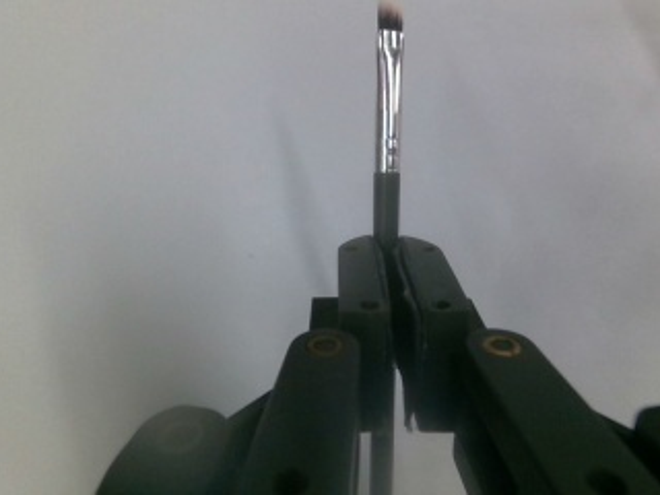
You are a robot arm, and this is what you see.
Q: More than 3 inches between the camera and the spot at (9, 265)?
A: yes
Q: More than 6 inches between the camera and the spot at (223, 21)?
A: yes
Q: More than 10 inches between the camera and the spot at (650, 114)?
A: no
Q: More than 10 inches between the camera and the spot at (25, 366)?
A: no
